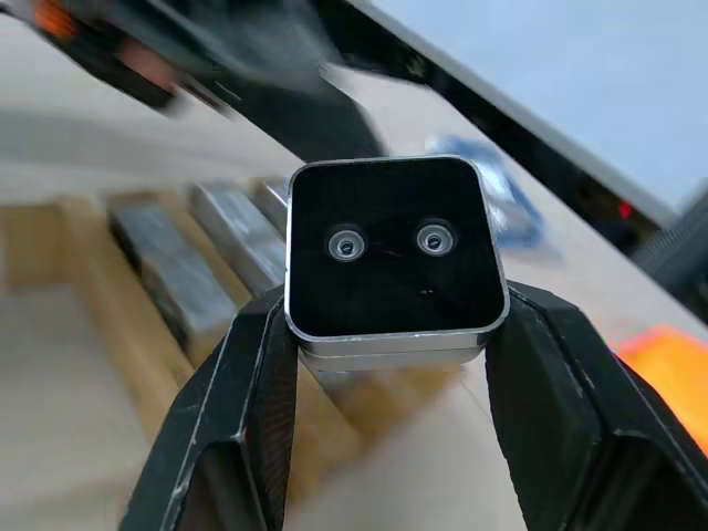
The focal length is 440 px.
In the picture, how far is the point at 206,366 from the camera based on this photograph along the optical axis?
70 mm

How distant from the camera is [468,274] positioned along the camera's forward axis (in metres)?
0.087

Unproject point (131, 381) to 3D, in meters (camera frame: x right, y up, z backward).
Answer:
(-0.094, -0.050, -0.187)

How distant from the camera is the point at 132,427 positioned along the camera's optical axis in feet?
0.607

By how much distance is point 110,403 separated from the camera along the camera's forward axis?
0.620 feet

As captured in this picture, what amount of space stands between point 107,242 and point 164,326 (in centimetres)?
5.9

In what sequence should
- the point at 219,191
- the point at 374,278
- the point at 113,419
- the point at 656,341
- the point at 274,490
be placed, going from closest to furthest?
the point at 274,490 < the point at 374,278 < the point at 113,419 < the point at 219,191 < the point at 656,341

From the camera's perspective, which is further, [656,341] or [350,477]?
[656,341]

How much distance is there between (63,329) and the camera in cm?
20.6

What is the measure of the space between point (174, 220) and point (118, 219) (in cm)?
2.9

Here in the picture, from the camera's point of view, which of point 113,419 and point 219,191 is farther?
point 219,191

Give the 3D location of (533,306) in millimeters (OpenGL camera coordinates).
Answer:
(34, -8, -80)

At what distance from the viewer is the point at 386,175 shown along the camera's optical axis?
96 millimetres

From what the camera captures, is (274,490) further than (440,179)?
No

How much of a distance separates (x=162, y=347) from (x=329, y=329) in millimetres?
122

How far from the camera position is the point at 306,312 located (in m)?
0.085

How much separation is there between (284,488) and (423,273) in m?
0.047

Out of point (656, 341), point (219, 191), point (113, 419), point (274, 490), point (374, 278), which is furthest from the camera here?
point (656, 341)

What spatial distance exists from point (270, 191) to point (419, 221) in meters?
0.193

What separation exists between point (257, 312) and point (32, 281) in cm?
18.6

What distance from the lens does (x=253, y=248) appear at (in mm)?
228

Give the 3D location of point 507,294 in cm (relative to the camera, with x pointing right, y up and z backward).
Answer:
(3.0, -0.6, -8.3)

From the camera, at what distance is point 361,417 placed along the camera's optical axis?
0.187m
